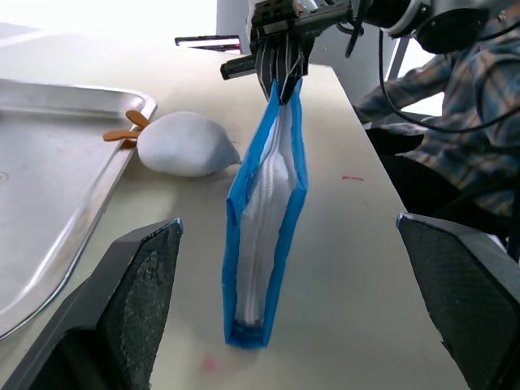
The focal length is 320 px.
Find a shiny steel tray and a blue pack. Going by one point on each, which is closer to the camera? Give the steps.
Shiny steel tray: at (60, 172), depth ~ 24.9 cm
Blue pack: at (266, 198), depth ~ 13.6 cm
Compare the depths: 13.6 < 24.9
Closer: blue pack
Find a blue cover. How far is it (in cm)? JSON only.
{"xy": [242, 336], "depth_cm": 14.4}
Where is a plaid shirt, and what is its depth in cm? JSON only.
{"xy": [477, 77], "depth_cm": 73.4}
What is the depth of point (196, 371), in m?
0.136
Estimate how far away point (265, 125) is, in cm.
17.5
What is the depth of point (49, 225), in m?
0.198
